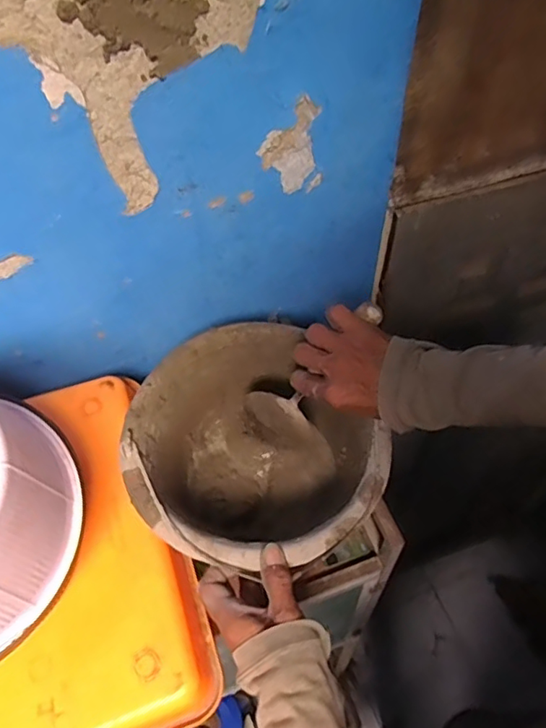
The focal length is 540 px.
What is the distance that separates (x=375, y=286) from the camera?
75.2cm

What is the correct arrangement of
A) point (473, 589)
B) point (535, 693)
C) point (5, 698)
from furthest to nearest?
point (473, 589) > point (535, 693) > point (5, 698)

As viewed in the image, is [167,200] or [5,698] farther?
[167,200]

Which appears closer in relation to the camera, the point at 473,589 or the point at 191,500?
the point at 191,500

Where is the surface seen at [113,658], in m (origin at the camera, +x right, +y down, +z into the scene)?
(-0.132, 0.242, 0.444)

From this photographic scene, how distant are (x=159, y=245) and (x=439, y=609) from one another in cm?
199.9

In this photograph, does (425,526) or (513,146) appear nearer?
(513,146)

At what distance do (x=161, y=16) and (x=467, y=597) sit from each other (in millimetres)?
2193

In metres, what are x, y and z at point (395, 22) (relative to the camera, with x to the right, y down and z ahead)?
(0.104, -0.291, 0.460)

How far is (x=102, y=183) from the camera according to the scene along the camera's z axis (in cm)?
48.0

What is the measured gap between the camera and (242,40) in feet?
1.421

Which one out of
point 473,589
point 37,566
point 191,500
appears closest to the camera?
point 37,566

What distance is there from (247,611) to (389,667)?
1.877 meters

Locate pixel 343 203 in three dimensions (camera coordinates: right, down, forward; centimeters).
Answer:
(7.9, -18.0, 60.4)

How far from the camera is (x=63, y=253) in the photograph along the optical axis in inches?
20.73

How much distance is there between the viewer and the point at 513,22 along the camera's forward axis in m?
0.537

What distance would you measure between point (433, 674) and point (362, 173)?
2006 millimetres

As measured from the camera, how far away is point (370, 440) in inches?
20.38

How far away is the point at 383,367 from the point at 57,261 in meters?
0.333

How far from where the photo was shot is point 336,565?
0.585 m

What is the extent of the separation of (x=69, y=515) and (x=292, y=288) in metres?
0.382

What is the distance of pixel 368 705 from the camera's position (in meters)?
1.912

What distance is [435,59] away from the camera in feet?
1.747
